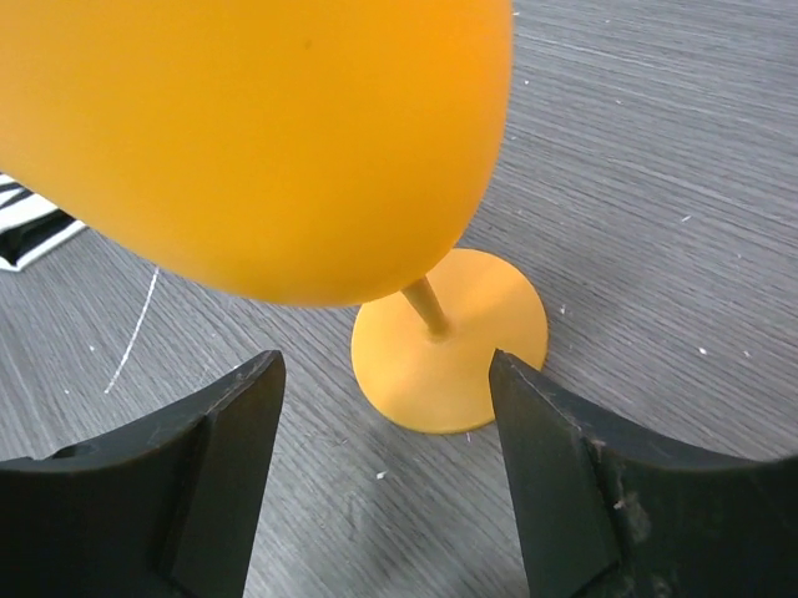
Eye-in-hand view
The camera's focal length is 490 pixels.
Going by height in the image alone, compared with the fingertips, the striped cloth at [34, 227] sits higher.
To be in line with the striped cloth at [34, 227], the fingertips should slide 0.21 metres left.
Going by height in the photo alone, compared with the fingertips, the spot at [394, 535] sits lower.
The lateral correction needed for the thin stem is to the right.
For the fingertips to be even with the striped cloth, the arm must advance 0.14 metres.
